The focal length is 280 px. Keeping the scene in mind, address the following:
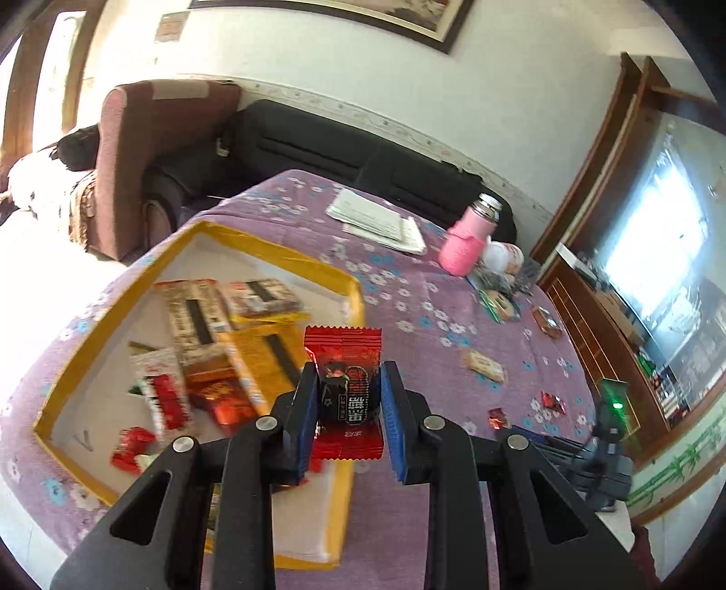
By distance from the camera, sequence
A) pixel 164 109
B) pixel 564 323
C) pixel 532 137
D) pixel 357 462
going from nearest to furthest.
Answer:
1. pixel 357 462
2. pixel 164 109
3. pixel 564 323
4. pixel 532 137

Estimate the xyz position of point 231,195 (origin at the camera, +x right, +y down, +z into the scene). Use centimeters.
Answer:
(-57.5, -49.6, 121.5)

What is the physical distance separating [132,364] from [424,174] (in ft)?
5.31

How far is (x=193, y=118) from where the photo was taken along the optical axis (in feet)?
3.55

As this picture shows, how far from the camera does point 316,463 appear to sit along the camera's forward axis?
0.20 metres

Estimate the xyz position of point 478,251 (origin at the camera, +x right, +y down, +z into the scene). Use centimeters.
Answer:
(27.2, -9.7, 54.1)

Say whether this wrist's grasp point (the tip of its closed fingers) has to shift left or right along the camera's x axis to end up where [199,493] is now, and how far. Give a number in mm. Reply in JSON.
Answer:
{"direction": "left", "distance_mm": 40}

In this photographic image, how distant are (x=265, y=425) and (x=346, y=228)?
1.645 feet

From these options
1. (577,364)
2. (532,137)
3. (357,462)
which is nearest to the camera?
(357,462)

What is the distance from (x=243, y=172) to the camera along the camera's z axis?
1.39m

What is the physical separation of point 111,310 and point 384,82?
1820mm

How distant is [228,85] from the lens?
4.011ft

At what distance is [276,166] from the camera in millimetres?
1409

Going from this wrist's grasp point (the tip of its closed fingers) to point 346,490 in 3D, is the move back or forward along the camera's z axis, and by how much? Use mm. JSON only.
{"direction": "forward", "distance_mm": 31}

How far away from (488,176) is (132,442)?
2027 mm

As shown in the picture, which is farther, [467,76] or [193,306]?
[467,76]

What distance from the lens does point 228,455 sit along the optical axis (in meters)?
0.06

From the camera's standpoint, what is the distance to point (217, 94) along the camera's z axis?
114.5 cm

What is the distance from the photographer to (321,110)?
1.48 metres

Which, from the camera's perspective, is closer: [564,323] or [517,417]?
[517,417]

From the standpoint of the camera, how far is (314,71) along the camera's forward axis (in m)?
1.33

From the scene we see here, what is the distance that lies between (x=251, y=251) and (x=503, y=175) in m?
1.86

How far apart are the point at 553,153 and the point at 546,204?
40.4 cm

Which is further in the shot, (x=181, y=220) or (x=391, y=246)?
(x=181, y=220)

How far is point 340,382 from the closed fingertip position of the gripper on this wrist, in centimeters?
1.8

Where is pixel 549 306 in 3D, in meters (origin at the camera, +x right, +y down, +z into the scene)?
(0.600, 0.025, 0.683)

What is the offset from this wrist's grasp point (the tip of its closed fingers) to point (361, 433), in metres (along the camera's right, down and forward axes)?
(0.005, 0.020, -0.026)
